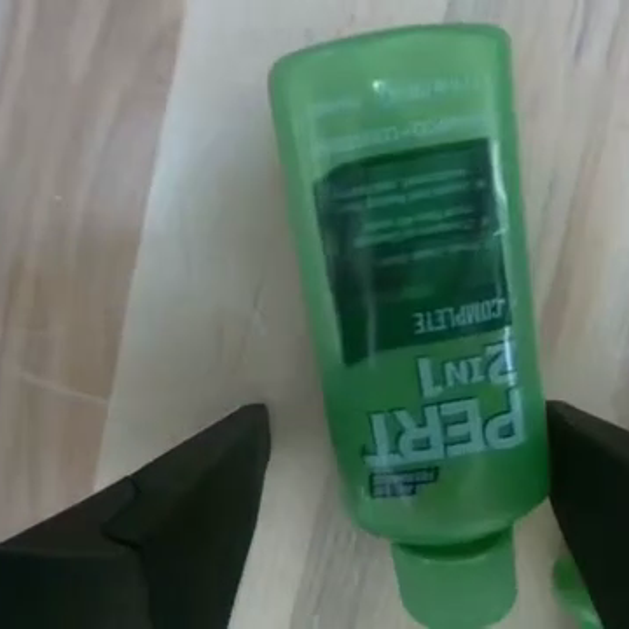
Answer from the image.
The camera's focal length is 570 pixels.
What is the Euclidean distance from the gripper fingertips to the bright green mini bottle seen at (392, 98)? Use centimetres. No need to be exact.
6 cm.
